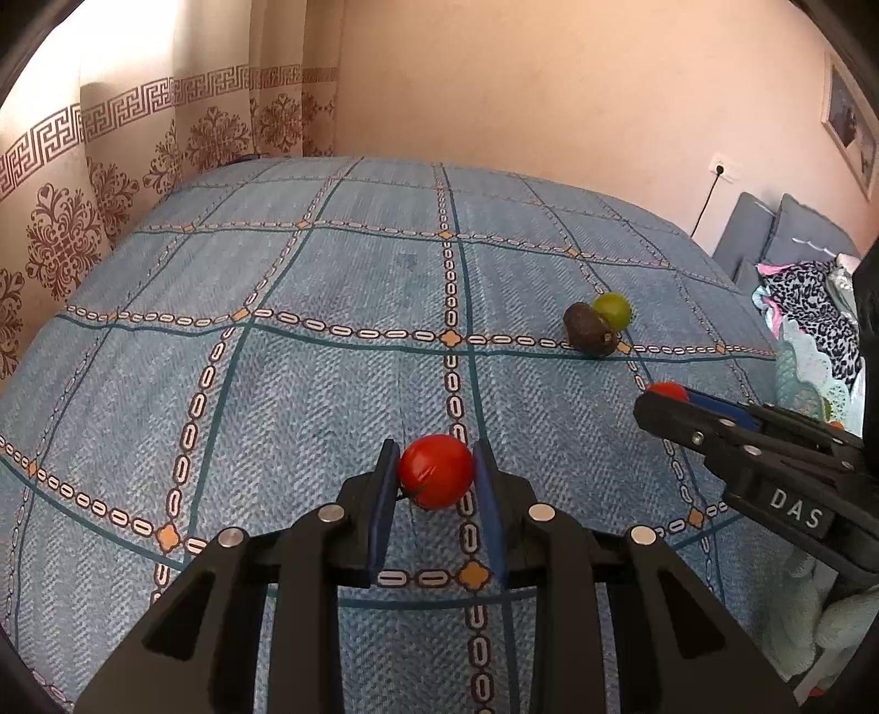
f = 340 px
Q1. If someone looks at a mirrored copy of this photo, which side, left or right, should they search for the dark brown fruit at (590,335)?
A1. left

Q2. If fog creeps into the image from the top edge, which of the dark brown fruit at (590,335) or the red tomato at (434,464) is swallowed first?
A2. the dark brown fruit

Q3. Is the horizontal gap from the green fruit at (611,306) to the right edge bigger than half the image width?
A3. no

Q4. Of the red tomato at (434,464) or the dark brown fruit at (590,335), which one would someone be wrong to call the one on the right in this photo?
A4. the red tomato

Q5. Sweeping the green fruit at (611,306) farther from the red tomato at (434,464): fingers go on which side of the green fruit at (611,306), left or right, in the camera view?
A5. left

